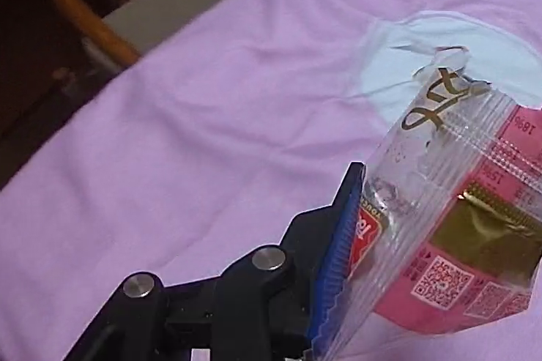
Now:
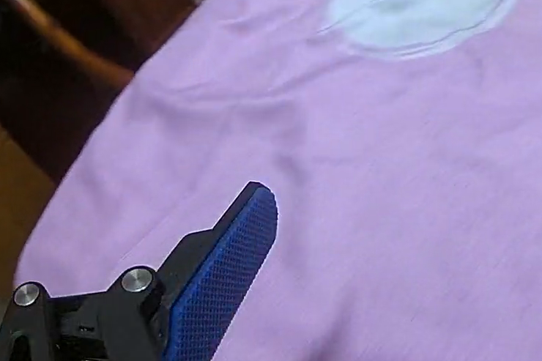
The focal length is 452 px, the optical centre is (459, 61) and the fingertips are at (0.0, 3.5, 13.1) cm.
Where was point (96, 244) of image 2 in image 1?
[83, 268]
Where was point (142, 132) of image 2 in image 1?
[142, 140]
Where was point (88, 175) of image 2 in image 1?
[70, 170]
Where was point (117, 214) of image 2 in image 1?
[110, 237]
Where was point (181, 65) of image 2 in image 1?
[192, 75]
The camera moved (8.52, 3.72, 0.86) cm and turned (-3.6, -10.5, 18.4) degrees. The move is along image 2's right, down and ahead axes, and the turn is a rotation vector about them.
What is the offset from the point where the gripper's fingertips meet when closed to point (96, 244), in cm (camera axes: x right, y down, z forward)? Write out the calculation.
Match in image 1: (83, 268)
Lens distortion: too large to triangulate
Depth ≈ 17.4 cm
Right of the camera ≈ -20.1 cm
Down from the camera ≈ 10.2 cm
Offset = (right, down, depth) - fingertips = (-20.1, 10.2, 17.4) - (0.0, 3.5, 13.1) = (-20.1, 6.7, 4.3) cm
Would closing now pinch that exact spot? no
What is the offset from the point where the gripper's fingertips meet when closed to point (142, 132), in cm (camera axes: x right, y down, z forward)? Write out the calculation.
Match in image 1: (142, 140)
Lens distortion: too large to triangulate
Depth ≈ 24.3 cm
Right of the camera ≈ -21.0 cm
Down from the camera ≈ 4.7 cm
Offset = (right, down, depth) - fingertips = (-21.0, 4.7, 24.3) - (0.0, 3.5, 13.1) = (-21.0, 1.2, 11.2) cm
Would closing now pinch that exact spot? no
